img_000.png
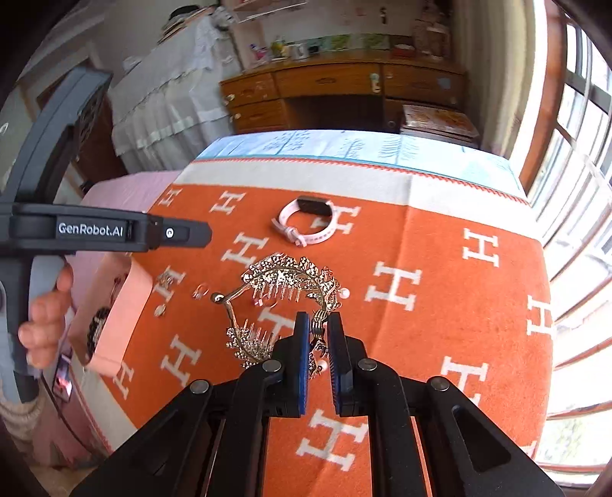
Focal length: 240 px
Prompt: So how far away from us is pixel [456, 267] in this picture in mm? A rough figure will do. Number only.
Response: 209

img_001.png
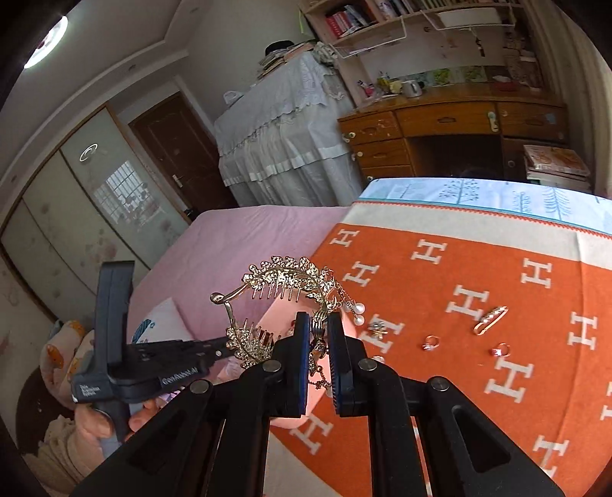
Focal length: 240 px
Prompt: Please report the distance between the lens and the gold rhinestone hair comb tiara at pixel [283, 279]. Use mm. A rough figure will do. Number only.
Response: 144

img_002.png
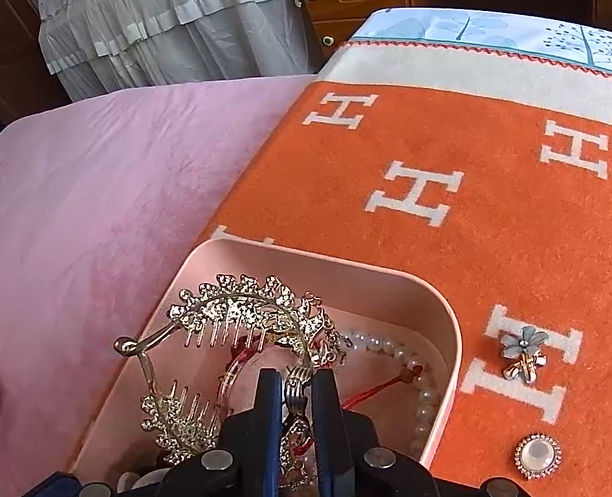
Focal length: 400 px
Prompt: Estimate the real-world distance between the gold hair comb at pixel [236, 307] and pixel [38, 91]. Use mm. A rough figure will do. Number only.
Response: 3277

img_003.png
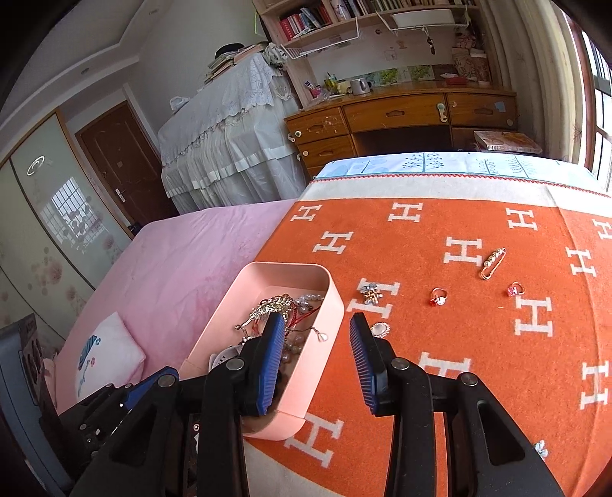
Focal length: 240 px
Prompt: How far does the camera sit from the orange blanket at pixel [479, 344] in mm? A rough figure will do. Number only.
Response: 161

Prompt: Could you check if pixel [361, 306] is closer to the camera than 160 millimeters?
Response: No

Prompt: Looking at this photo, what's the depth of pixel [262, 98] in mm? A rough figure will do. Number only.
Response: 1103

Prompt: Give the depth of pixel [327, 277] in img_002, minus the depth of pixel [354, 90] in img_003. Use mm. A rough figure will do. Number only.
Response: -817

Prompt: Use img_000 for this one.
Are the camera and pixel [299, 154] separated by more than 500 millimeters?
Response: No

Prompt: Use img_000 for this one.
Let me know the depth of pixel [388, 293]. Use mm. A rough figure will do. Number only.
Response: 210

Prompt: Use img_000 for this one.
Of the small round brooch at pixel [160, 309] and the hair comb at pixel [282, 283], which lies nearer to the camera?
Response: hair comb

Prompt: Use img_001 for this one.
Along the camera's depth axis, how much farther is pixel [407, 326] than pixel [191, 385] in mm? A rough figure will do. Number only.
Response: 206

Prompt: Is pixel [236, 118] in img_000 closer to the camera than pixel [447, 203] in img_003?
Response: No

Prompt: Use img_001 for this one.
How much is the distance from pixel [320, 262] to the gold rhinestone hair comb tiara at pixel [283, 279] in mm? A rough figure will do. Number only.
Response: 297

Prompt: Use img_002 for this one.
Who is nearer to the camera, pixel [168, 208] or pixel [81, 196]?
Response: pixel [168, 208]

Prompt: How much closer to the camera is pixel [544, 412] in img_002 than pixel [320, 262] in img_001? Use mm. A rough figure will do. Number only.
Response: 307

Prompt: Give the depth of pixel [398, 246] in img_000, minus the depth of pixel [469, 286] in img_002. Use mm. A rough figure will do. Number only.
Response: 58

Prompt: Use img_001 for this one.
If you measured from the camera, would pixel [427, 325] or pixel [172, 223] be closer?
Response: pixel [427, 325]

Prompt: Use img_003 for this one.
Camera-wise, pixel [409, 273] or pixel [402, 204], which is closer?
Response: pixel [409, 273]

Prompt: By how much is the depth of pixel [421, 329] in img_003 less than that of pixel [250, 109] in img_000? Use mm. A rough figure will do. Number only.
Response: 837

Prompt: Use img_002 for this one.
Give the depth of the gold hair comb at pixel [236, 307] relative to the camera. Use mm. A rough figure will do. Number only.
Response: 136

